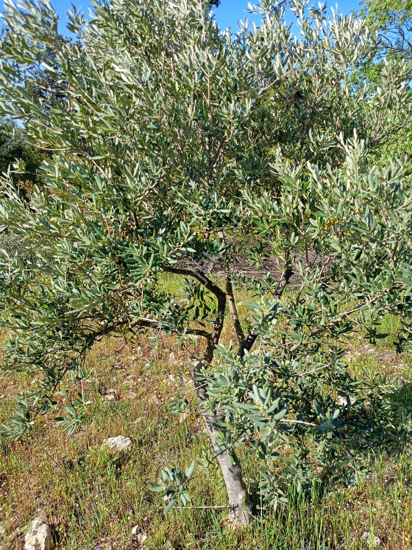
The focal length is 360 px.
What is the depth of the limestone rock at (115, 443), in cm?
379.9
